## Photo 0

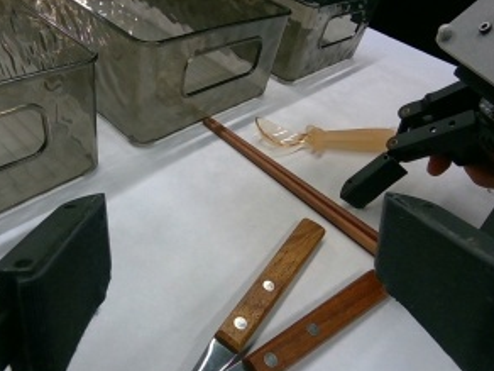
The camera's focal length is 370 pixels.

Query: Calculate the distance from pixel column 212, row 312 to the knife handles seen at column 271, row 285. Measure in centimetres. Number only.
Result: 3
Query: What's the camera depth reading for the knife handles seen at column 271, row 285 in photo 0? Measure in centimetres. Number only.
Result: 19
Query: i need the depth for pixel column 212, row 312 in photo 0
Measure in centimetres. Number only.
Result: 18
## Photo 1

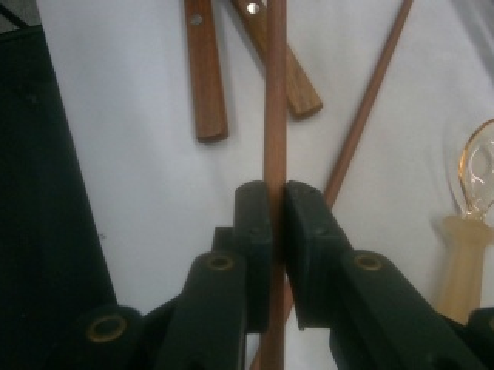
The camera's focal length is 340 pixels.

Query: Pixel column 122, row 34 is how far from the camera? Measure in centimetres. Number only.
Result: 18
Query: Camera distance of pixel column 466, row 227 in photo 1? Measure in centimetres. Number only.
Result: 16
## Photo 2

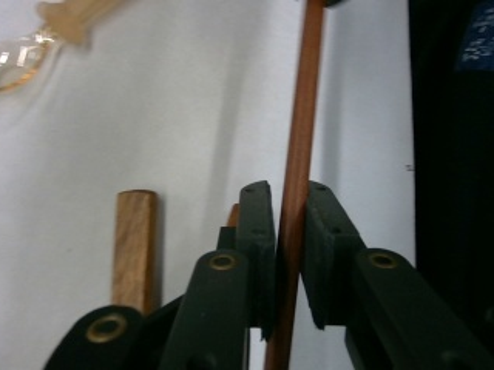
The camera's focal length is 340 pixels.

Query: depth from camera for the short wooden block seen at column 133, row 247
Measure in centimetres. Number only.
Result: 13
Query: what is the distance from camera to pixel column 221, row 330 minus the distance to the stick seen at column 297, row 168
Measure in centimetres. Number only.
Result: -4
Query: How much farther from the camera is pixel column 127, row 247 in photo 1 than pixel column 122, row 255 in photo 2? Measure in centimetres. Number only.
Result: 3
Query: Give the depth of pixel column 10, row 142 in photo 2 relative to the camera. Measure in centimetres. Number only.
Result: 16
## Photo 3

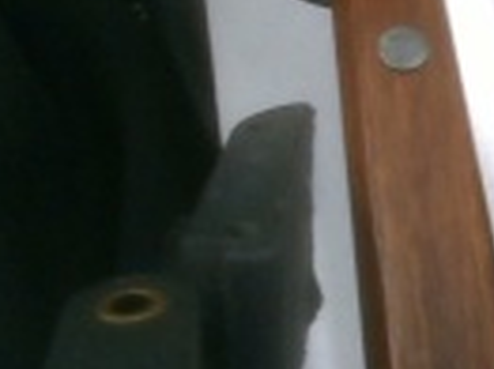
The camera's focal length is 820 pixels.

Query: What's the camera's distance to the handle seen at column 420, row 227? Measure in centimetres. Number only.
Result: 8
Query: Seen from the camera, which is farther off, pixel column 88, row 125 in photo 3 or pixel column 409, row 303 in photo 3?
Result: pixel column 88, row 125 in photo 3
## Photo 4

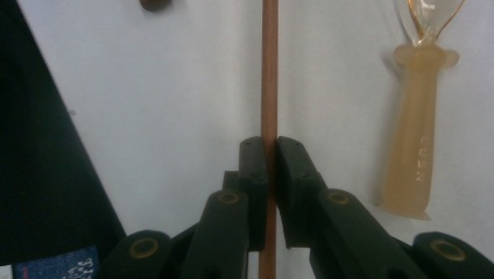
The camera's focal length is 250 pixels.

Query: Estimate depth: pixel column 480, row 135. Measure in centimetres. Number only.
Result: 12
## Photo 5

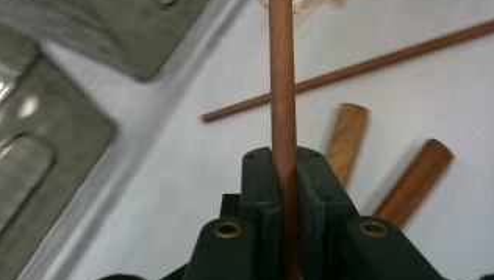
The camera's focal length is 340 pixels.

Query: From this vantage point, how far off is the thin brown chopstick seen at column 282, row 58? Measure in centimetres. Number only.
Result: 10
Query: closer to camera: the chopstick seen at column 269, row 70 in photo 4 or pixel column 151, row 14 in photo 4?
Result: chopstick seen at column 269, row 70 in photo 4
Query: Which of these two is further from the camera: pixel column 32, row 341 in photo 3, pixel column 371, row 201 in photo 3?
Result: pixel column 32, row 341 in photo 3
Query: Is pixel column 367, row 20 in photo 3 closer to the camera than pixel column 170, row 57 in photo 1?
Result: yes
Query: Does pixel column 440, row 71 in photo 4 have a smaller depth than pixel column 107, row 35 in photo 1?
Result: yes
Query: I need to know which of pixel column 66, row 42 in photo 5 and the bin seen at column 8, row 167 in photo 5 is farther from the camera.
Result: pixel column 66, row 42 in photo 5
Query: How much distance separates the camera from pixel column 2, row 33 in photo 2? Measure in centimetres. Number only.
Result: 17
